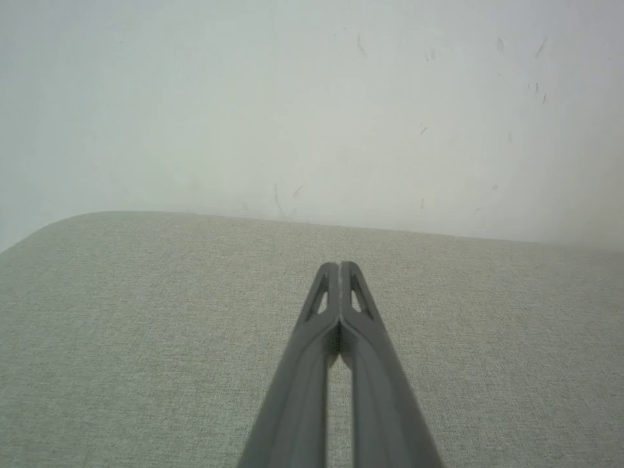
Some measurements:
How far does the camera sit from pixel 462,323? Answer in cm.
Roughly 27.1 centimetres from the viewpoint.
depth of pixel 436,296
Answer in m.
Depth: 0.304 metres.
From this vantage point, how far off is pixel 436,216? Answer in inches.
Pixel 436,216 sits about 22.7 inches away.
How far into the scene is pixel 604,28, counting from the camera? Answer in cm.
Close to 39.2 centimetres.
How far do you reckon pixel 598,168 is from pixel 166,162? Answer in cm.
That's roughly 75.1 centimetres.
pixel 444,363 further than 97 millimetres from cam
yes
